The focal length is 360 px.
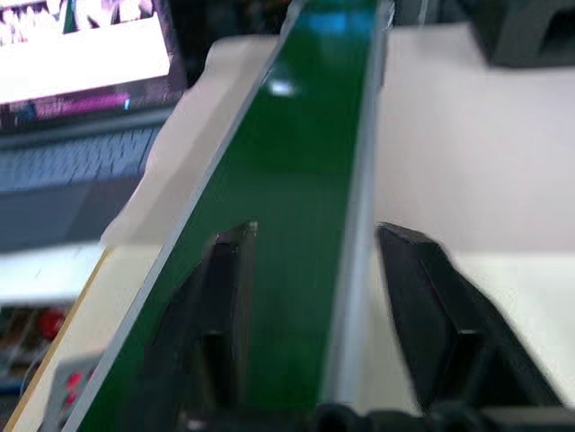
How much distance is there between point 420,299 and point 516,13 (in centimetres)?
36.9

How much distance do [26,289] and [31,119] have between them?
0.284 meters

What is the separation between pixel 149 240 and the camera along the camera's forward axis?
23.6 centimetres

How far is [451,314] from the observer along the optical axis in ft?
0.216

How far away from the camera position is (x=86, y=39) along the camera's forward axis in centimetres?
44.3

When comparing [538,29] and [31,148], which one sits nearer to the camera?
[538,29]

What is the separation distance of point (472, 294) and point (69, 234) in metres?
0.385

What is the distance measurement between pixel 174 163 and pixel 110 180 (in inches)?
6.01

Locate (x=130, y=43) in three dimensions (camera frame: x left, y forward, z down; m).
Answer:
(0.197, 0.440, -0.219)

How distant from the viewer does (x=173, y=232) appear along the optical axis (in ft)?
0.543

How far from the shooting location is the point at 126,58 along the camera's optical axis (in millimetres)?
447

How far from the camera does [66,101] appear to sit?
47.5 cm

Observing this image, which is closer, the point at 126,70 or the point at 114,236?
the point at 114,236

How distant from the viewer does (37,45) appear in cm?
45.2

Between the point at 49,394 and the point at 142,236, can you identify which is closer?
the point at 49,394

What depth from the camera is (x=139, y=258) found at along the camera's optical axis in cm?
22.7

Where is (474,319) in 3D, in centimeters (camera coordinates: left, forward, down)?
(-3.5, 6.5, 1.9)
